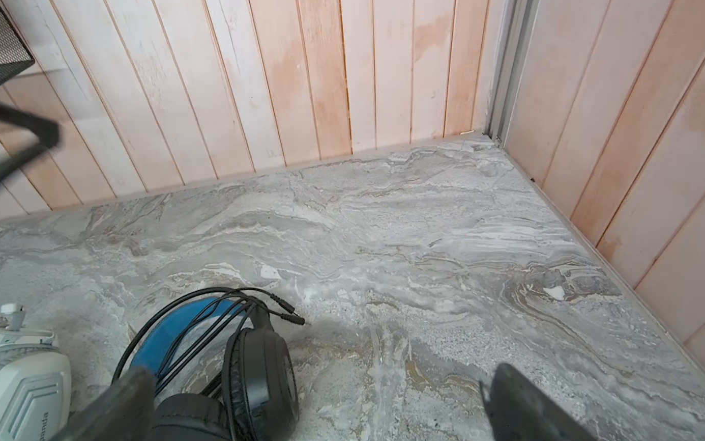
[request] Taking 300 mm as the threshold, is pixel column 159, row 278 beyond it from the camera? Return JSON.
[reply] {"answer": true}
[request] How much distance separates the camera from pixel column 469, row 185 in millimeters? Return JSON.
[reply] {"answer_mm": 570}
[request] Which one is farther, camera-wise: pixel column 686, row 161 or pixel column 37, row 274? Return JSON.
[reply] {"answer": "pixel column 37, row 274"}
